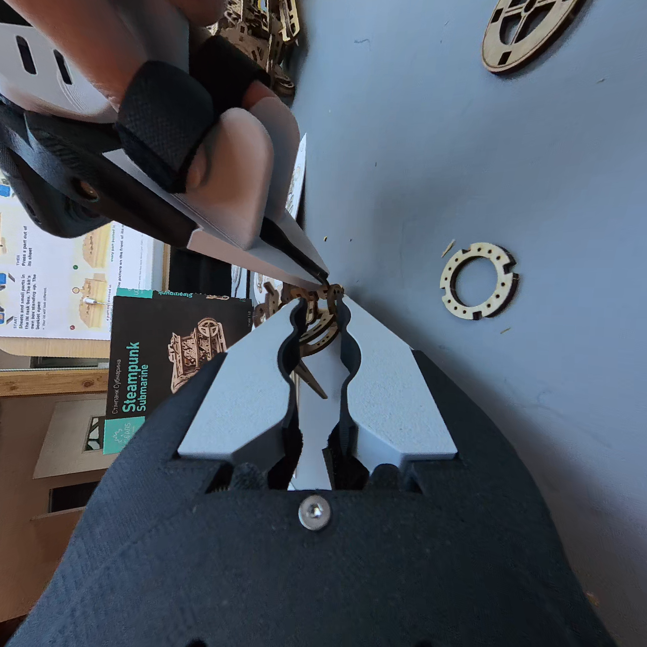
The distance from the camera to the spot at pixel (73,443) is 342.8 cm.
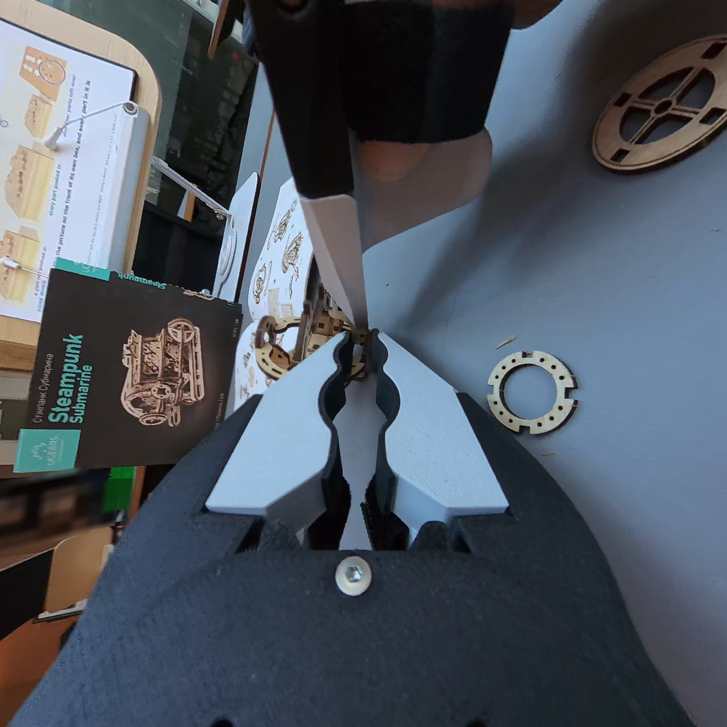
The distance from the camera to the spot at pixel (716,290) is 6.8 cm.
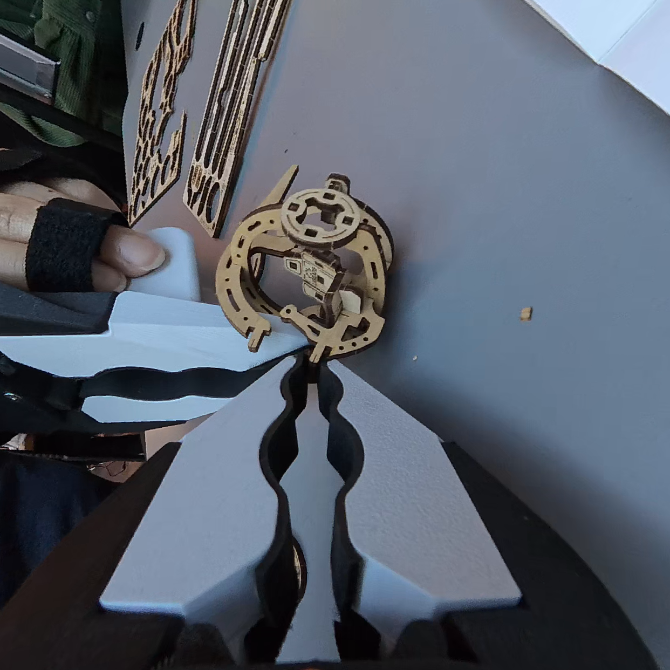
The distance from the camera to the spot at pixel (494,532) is 7.2 cm.
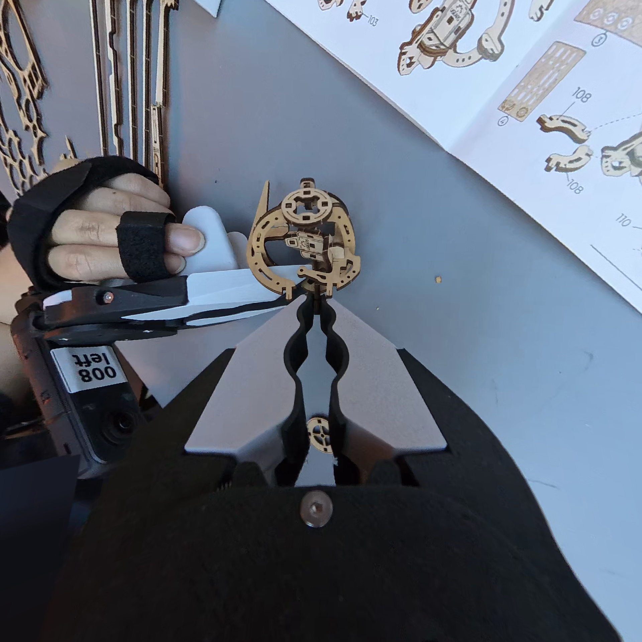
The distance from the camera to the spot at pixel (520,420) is 13.9 cm.
